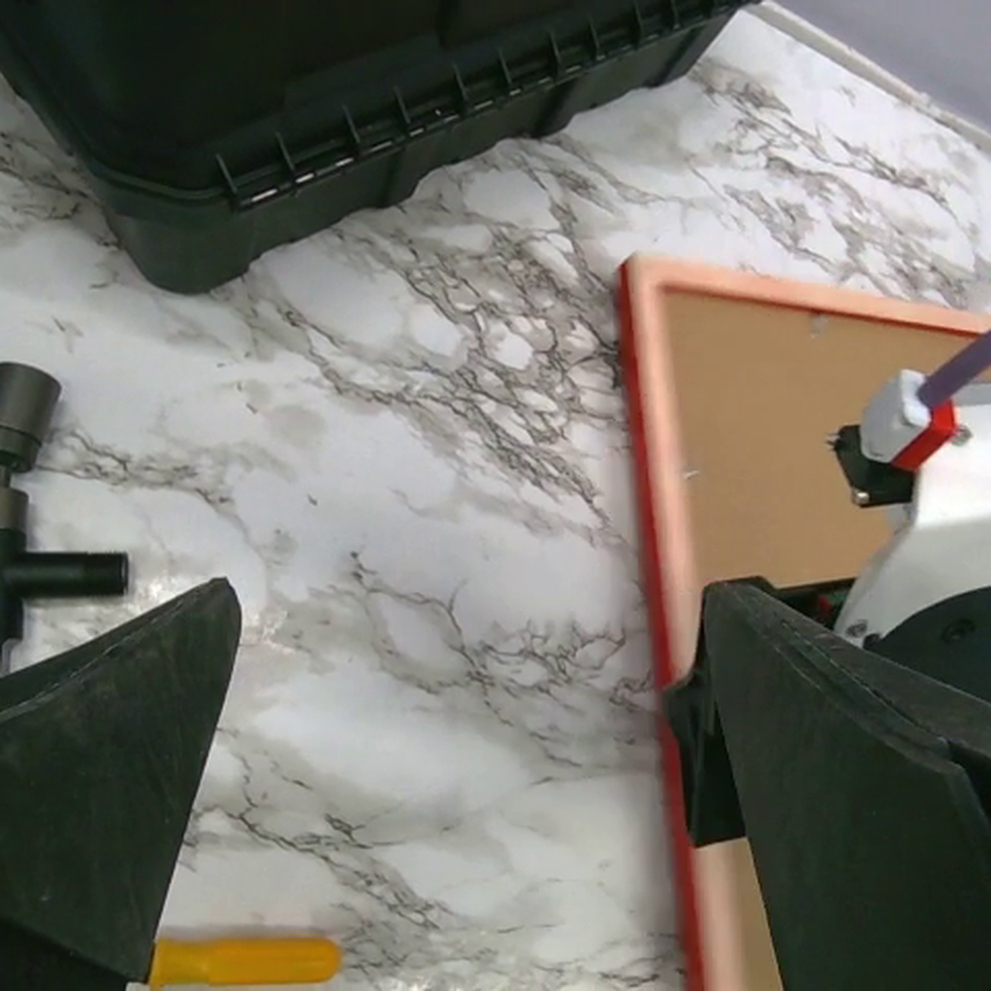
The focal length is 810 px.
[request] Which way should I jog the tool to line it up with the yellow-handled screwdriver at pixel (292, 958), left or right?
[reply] left
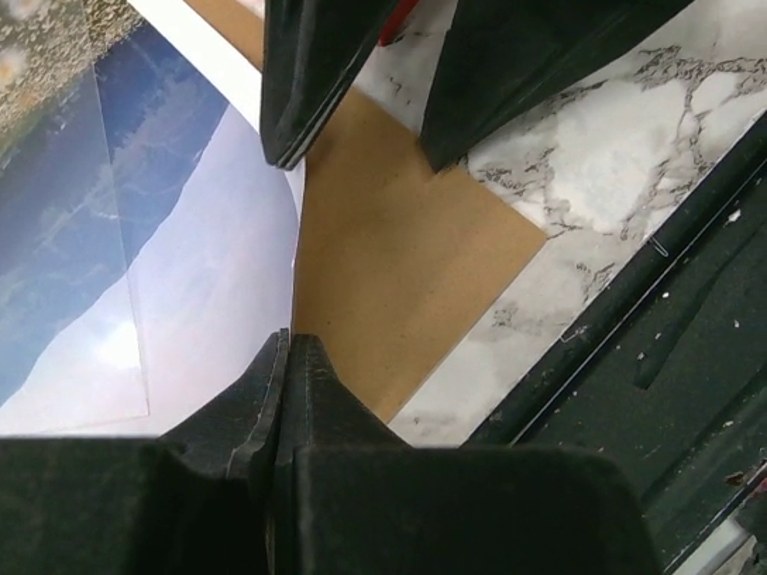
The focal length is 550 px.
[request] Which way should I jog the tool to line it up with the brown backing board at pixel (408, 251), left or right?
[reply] right
